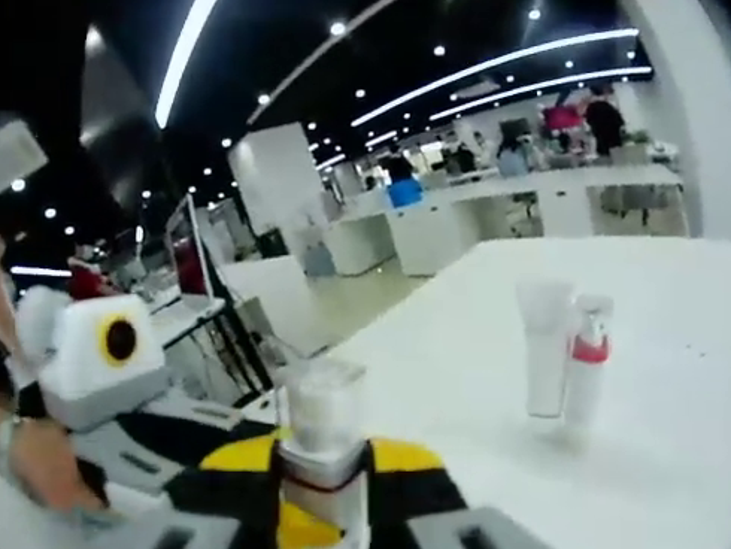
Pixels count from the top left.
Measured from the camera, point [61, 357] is 3.6 in away.
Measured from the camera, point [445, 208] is 102.6 in away.
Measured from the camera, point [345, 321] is 115.9 in away.
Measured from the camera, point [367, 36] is 107.7 in away.
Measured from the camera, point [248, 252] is 191.9 in away.
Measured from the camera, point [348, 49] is 115.5 in away.
